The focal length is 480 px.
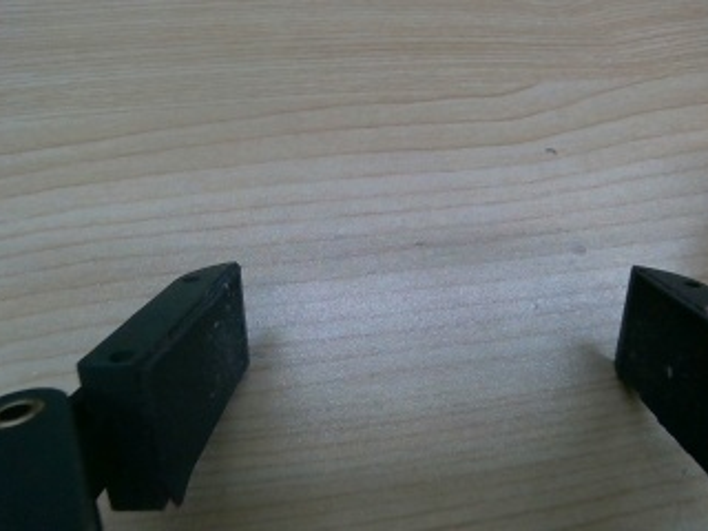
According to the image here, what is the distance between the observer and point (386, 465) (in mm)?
92

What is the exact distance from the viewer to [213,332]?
78 millimetres

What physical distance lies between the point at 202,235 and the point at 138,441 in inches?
2.52

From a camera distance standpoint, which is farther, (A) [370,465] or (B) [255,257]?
(B) [255,257]

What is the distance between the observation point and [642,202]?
4.60 inches

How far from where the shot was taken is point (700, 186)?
11.8 centimetres

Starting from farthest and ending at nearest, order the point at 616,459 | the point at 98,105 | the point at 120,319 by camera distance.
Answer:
the point at 98,105, the point at 120,319, the point at 616,459

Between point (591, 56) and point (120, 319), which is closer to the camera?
point (120, 319)

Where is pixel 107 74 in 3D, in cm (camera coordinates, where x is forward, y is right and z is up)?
(14.8, -7.4, 5.7)

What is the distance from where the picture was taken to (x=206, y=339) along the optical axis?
0.076 metres

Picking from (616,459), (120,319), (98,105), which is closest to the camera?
(616,459)

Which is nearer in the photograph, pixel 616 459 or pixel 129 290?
pixel 616 459

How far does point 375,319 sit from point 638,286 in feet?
0.172

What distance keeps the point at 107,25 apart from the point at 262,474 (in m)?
0.148

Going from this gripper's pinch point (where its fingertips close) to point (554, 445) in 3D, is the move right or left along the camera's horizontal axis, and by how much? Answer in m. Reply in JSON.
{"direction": "right", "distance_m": 0.022}

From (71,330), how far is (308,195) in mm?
61

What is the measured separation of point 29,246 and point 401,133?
0.318 feet

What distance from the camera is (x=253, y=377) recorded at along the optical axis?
0.102 meters

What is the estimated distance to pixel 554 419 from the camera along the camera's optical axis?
94 mm

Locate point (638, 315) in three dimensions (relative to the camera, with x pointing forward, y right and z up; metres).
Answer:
(0.080, 0.050, -0.009)

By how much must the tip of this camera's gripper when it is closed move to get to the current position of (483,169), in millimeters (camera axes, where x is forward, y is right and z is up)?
(12, 17, 33)

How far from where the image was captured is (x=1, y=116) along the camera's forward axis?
5.57 inches

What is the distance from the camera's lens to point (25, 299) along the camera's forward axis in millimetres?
114

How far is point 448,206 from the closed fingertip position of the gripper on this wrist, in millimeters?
24

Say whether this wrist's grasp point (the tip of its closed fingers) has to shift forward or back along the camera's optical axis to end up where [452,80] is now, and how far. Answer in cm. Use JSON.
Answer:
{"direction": "forward", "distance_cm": 2.8}

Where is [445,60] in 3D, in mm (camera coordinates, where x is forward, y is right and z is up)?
(145, 28, 63)

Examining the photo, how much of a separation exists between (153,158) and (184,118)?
0.015 metres
